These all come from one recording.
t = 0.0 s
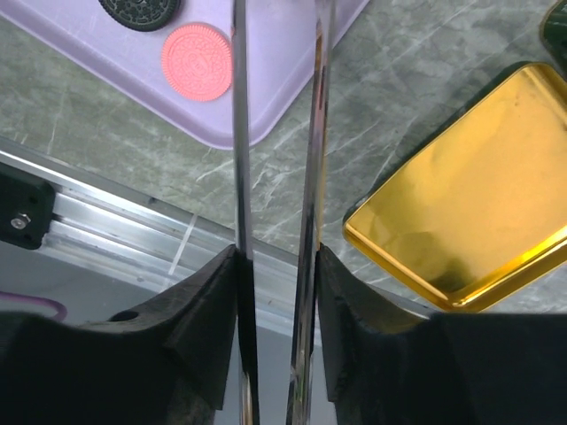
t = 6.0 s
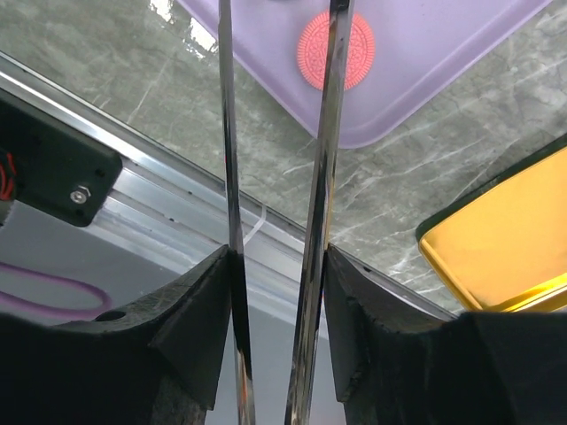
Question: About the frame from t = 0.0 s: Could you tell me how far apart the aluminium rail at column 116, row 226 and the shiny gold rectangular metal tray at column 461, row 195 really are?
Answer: 28.1 cm

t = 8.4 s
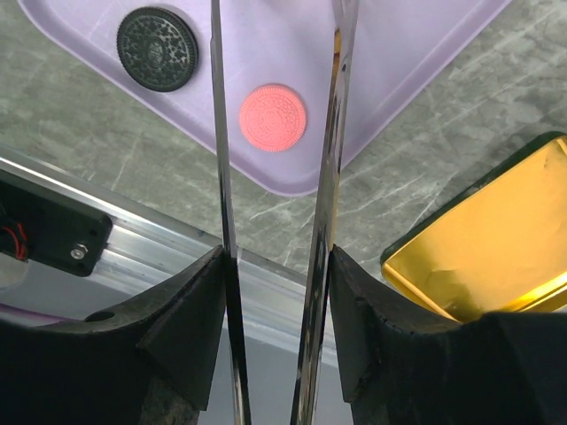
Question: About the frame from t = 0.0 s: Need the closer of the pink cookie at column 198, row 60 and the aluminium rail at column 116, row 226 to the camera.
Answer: The pink cookie

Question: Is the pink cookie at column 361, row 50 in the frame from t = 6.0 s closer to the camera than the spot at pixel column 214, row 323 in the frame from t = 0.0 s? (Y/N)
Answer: N

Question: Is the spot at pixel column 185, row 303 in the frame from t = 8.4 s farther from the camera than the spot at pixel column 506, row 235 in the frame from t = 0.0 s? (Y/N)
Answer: N

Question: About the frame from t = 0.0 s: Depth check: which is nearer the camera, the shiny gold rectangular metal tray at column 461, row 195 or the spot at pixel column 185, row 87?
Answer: The spot at pixel column 185, row 87

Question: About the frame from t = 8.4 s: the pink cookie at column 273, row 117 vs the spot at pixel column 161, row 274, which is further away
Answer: The spot at pixel column 161, row 274

